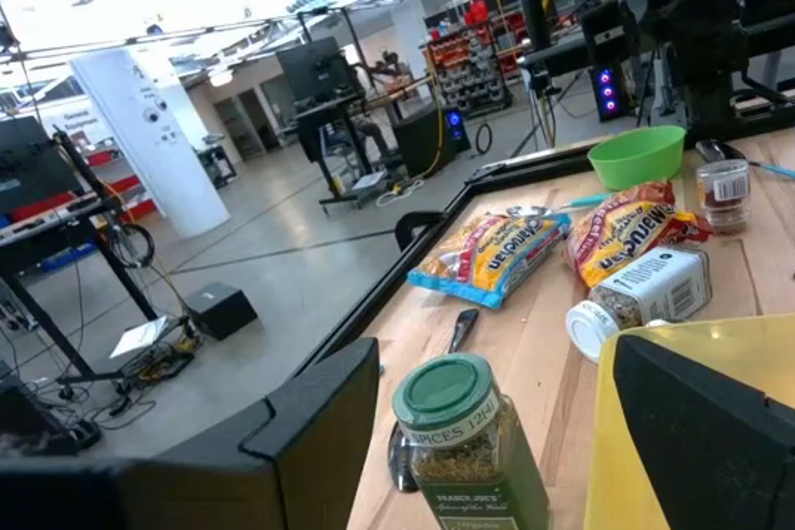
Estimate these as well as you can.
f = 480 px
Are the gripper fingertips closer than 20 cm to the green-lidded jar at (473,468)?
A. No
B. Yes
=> B
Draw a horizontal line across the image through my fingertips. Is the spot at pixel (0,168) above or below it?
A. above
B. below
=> A
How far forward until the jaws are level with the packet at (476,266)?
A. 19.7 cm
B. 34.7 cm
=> B
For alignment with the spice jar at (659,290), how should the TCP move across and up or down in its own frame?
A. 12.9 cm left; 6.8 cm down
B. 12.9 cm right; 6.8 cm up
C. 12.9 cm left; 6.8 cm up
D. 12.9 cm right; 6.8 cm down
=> D
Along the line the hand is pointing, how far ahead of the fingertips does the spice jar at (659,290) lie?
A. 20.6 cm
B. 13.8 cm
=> A
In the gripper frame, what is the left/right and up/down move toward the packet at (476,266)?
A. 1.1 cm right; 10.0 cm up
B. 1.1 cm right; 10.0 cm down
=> B
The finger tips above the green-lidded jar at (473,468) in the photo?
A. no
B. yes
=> B
